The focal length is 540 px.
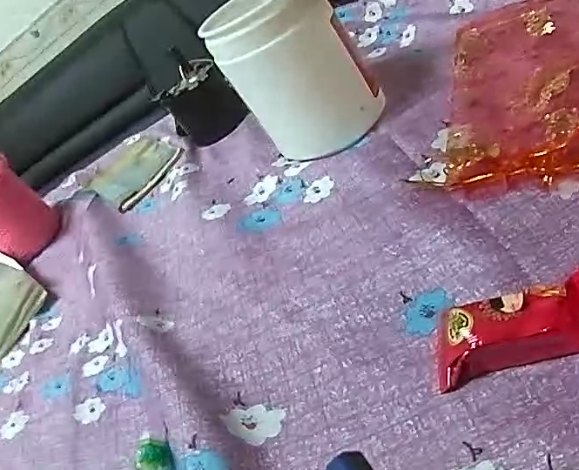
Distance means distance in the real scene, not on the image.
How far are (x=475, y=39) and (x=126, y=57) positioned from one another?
121.4 cm

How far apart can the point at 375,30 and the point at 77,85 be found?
1168mm

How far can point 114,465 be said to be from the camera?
23.6cm

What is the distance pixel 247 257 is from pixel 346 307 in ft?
0.28

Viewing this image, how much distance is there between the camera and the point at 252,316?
0.879ft

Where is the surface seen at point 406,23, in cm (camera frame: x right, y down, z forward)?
(10.7, -17.8, 42.6)

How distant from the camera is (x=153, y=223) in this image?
1.359 feet

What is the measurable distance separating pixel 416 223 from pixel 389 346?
6.8 cm

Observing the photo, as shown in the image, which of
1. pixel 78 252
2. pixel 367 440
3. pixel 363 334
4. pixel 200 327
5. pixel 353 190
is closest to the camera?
pixel 367 440

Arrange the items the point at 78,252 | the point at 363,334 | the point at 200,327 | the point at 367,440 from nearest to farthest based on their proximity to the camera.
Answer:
the point at 367,440 → the point at 363,334 → the point at 200,327 → the point at 78,252

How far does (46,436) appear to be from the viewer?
27.5cm

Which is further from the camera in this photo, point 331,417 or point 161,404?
point 161,404

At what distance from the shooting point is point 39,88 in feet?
4.68

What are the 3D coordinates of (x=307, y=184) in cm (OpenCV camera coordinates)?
(1.2, -3.1, 33.4)

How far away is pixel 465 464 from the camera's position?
0.16 meters

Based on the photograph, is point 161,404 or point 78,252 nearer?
point 161,404

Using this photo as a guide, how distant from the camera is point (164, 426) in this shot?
0.22 m

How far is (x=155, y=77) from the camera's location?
1356 mm

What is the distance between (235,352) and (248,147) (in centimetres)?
21.3

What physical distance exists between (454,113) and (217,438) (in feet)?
0.71

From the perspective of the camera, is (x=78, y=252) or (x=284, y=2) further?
(x=78, y=252)

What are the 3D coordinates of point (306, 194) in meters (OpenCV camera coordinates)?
(0.011, -0.025, 0.329)

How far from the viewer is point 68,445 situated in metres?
0.26
